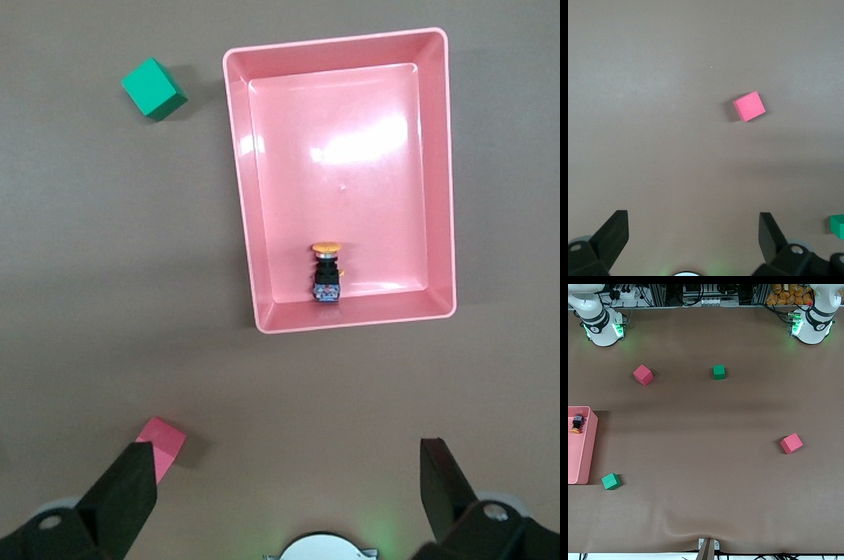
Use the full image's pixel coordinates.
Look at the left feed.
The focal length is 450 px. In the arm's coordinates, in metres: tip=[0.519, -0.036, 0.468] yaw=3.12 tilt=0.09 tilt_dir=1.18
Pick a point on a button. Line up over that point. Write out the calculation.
Button: at (327, 270)
Going straight down, the gripper lands at: (317, 258)
Gap right in the picture ≈ 0.012 m
Gap up in the picture ≈ -0.016 m
Picture right, in the arm's axes = (cos(yaw), sin(yaw)) = (cos(3.12), sin(3.12)) = (-1.000, 0.022)
Picture up, in the arm's axes = (-sin(yaw), cos(yaw)) = (-0.022, -1.000)
Move = gap right · picture right + gap up · picture up = 0.012 · (-1.000, 0.022) + (-0.016) · (-0.022, -1.000) = (-0.012, 0.016) m
Target = tip + move = (0.519, -0.036) + (-0.012, 0.016) = (0.507, -0.020) m
Length of the move = √((-0.012)² + 0.016²) = 0.02000 m
Lined up before the move (within 0.02 m)? 0.02000 ≥ 0.02, so no
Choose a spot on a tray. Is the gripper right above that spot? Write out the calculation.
Tray: at (244, 187)
Going straight down, the gripper lands at: (317, 258)
Gap right in the picture ≈ -0.083 m
Gap up in the picture ≈ 0.094 m
Picture right, in the arm's axes = (cos(yaw), sin(yaw)) = (cos(3.12), sin(3.12)) = (-1.000, 0.022)
Picture up, in the arm's axes = (-sin(yaw), cos(yaw)) = (-0.022, -1.000)
Move = gap right · picture right + gap up · picture up = -0.083 · (-1.000, 0.022) + 0.094 · (-0.022, -1.000) = (0.081, -0.096) m
Target = tip + move = (0.519, -0.036) + (0.081, -0.096) = (0.600, -0.132) m
Length of the move = √(0.081² + (-0.096)²) = 0.126 m
Lined up (within 0.02 m)? 0.126 ≥ 0.02, so no
